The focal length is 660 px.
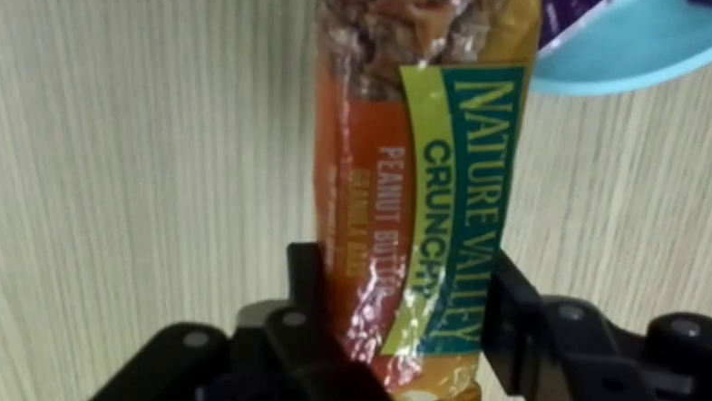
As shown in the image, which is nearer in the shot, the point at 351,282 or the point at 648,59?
the point at 351,282

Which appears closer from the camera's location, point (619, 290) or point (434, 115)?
point (434, 115)

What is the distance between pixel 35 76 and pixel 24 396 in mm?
152

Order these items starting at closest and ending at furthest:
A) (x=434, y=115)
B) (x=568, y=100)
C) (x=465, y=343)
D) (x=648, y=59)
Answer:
(x=434, y=115) → (x=465, y=343) → (x=648, y=59) → (x=568, y=100)

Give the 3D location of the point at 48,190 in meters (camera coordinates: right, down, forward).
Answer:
(-0.115, -0.004, 0.236)

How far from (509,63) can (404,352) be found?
64mm

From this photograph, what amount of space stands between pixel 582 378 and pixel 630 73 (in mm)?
128

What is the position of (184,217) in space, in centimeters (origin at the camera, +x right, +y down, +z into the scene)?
(-6.5, 0.6, 24.6)

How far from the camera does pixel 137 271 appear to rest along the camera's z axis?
0.838 feet

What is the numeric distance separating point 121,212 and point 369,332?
13.6 cm

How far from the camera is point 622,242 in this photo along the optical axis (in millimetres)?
265

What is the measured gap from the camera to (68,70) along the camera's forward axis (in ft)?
0.708

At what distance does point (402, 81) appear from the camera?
12.3cm

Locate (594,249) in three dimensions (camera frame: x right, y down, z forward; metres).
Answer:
(0.090, 0.019, 0.265)

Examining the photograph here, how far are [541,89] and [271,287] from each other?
126 millimetres

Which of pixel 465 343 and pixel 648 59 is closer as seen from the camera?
pixel 465 343

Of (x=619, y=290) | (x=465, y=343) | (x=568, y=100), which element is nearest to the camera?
(x=465, y=343)

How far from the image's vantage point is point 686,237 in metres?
0.265

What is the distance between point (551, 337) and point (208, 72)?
14.8cm

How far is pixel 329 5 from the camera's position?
4.77 inches

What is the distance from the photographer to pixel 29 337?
0.874 ft

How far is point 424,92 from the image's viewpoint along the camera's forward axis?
12.4 cm

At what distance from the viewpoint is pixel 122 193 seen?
0.239 meters
